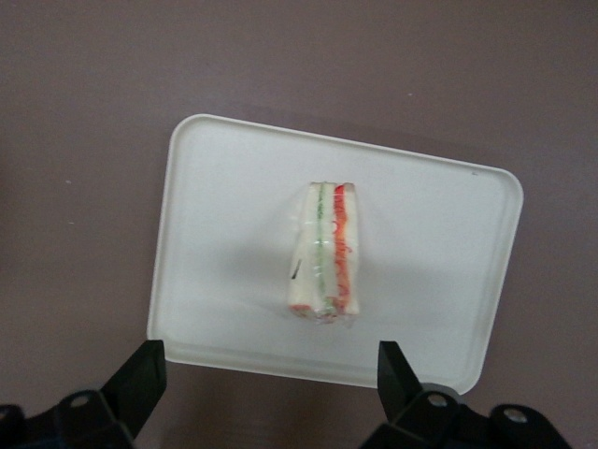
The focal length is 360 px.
Relative to the camera, is the tray @ x=224, y=167 farther off than pixel x=419, y=427? -> yes
What's the depth to pixel x=464, y=244? In centimetres, please. -> 40.2 cm
What distance is pixel x=93, y=130 from the camera at? In centimetres, please. -> 36.6 cm
Give me the depth of pixel x=537, y=120. In centimetres, please. -> 38.9 cm
Report the depth value at pixel x=251, y=31. In centimetres, please. -> 36.1 cm
Let me know the depth of pixel x=18, y=156. In centimetres, please. -> 36.6 cm
